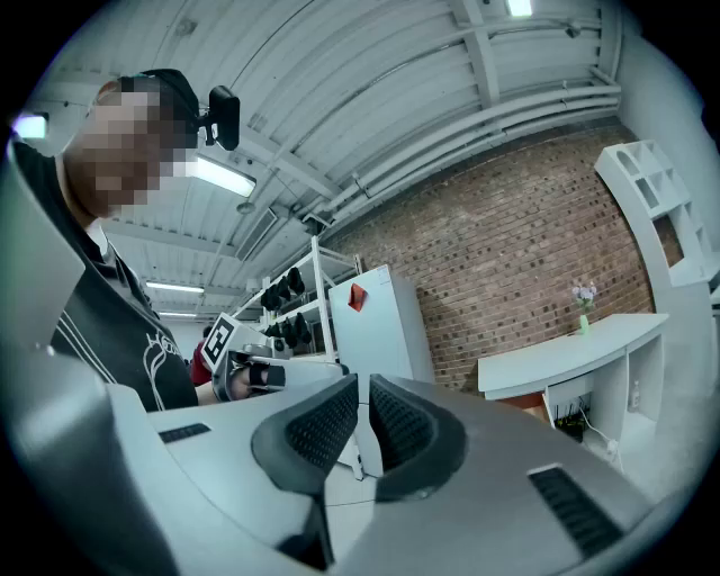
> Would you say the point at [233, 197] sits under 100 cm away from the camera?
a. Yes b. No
b. No
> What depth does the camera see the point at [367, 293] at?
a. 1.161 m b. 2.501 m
a. 1.161 m
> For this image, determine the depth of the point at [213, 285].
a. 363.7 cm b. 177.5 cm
a. 363.7 cm
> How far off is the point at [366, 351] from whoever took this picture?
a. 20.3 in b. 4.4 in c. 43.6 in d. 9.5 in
c. 43.6 in
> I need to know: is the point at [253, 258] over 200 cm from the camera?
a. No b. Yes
b. Yes
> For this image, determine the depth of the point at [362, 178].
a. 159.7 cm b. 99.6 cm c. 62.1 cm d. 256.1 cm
a. 159.7 cm
